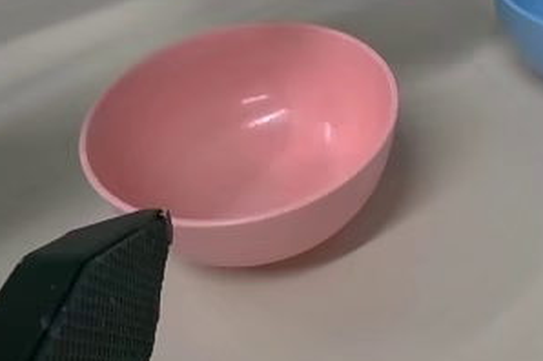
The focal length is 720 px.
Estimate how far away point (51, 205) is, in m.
0.345
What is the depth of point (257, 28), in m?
0.334
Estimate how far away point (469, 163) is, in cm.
33.4
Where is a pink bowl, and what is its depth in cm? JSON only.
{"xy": [250, 132], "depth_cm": 35.3}
